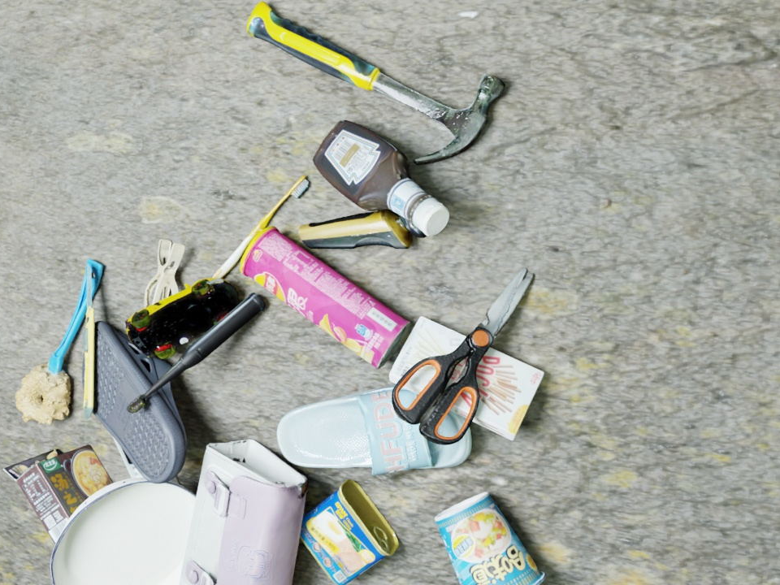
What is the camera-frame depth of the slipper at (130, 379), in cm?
98.1
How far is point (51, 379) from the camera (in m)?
1.026
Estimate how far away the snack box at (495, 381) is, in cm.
85.7
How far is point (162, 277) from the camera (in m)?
0.968
